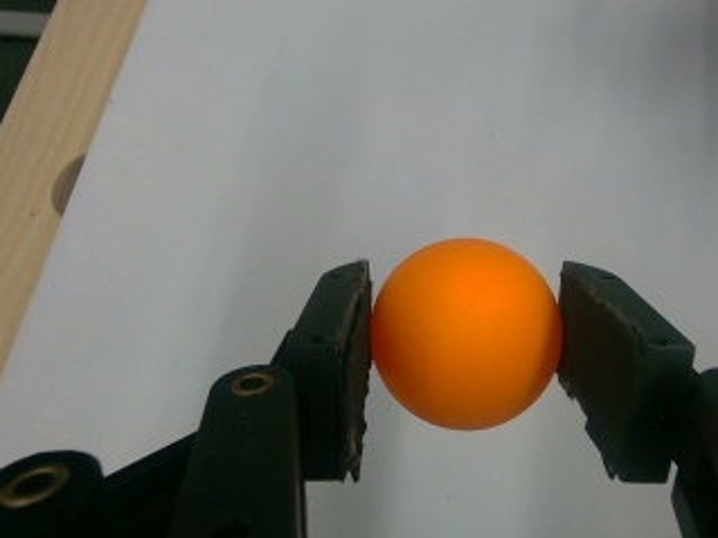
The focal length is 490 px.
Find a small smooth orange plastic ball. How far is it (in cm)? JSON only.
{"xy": [464, 320], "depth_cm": 8.0}
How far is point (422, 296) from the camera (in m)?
0.083
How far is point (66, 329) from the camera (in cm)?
26.6
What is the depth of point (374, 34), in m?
0.304
